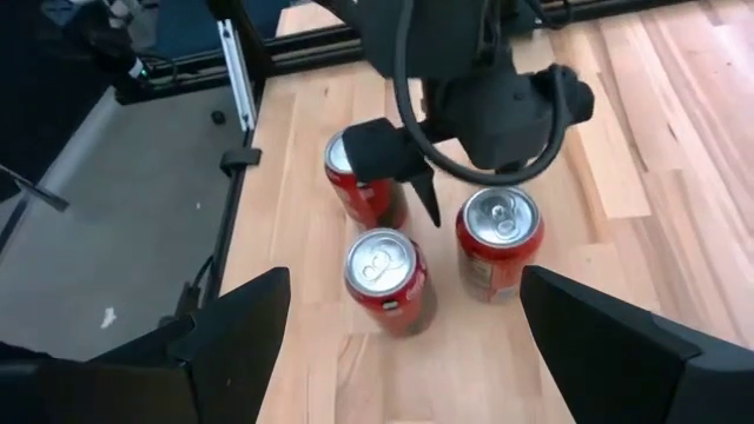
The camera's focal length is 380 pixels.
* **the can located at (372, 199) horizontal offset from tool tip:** 1.2 cm left
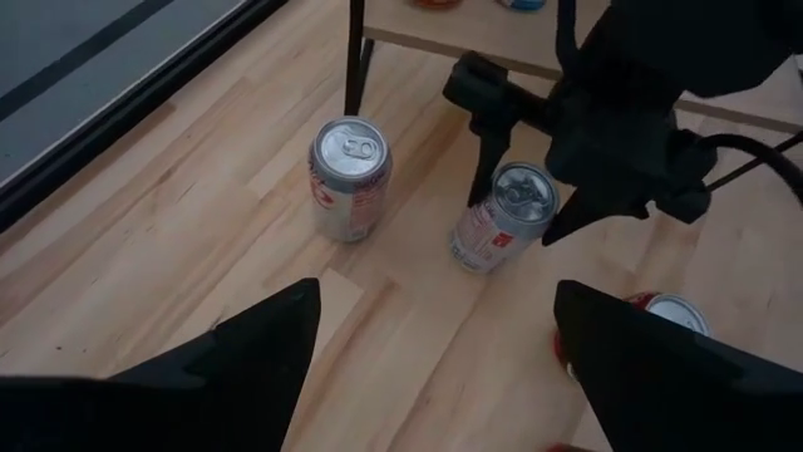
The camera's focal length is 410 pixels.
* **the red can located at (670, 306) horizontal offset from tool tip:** 18.3 cm right
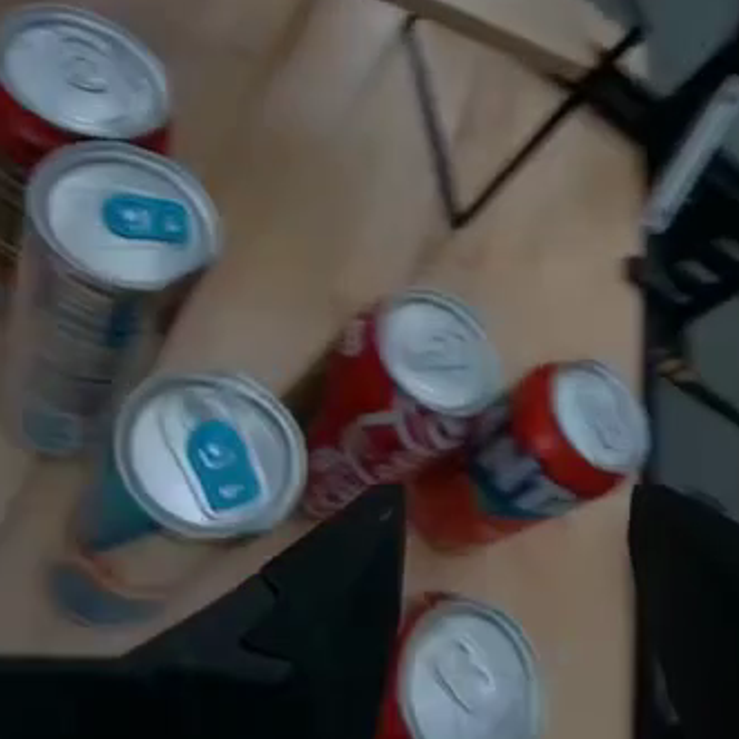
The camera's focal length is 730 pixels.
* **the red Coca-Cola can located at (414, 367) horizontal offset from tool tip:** 2.6 cm left
